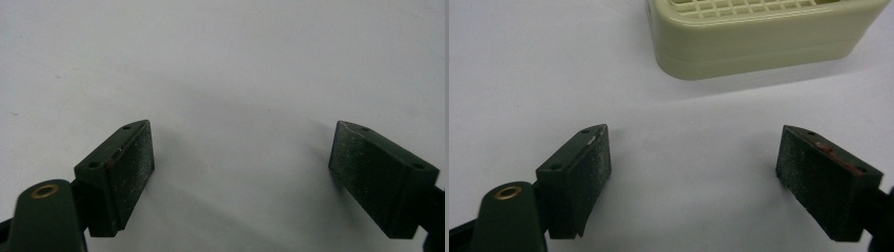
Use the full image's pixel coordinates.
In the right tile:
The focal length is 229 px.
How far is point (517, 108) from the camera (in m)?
0.118
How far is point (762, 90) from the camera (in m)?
0.123
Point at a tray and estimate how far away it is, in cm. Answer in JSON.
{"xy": [758, 31], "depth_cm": 10.8}
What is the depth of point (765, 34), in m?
0.110
